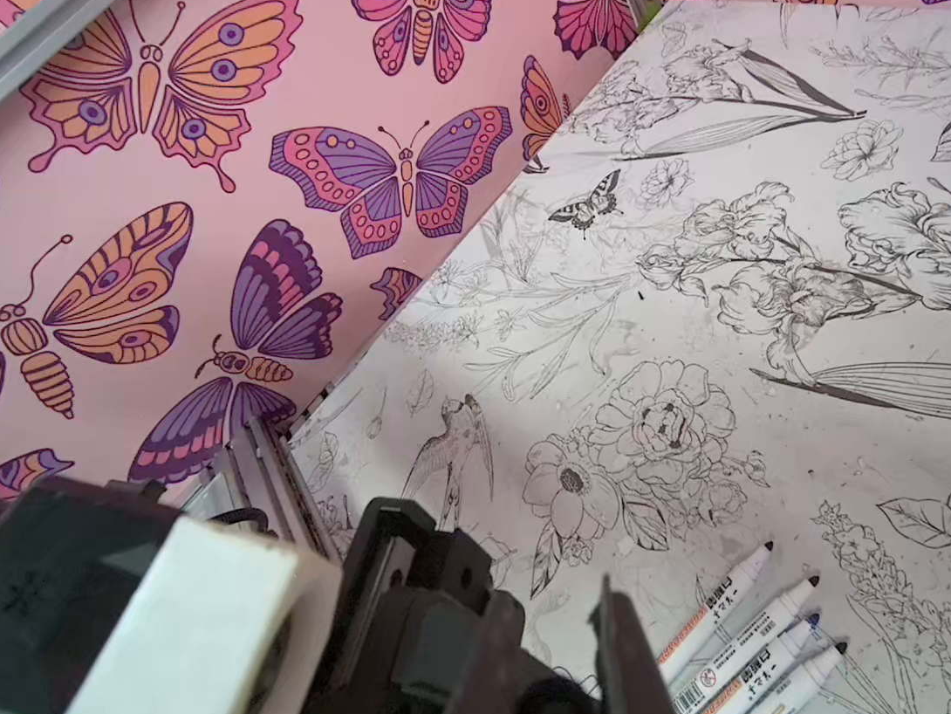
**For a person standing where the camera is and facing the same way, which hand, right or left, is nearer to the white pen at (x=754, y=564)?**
right

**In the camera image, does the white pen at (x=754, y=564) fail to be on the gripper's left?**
yes

